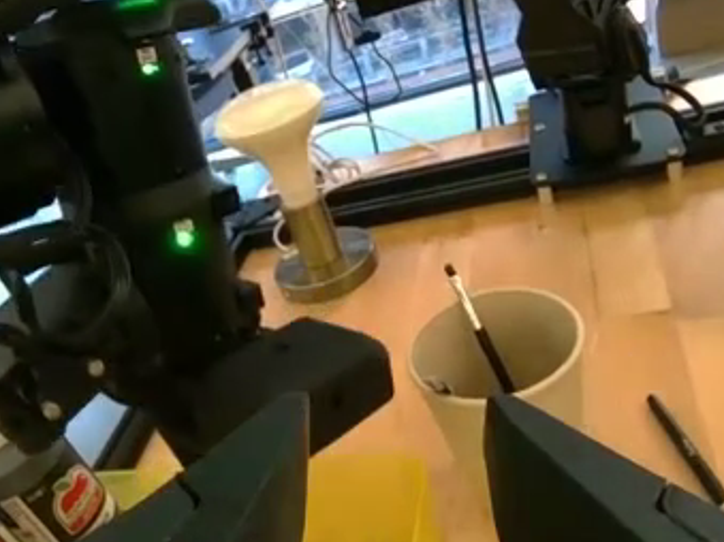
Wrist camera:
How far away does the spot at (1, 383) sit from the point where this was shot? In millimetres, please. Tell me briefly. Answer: The spot at (1, 383) is at a depth of 218 millimetres.
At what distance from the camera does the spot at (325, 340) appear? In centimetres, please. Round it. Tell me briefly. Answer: Seen from the camera, the spot at (325, 340) lies at a depth of 24 centimetres.
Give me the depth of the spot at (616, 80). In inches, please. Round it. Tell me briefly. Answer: The estimated depth of the spot at (616, 80) from the camera is 23 inches.
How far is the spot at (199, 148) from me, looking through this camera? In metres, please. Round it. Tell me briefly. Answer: Along the camera's viewing axis, the spot at (199, 148) is 0.25 metres out.
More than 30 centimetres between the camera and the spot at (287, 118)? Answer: yes
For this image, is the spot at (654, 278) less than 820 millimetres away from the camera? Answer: yes
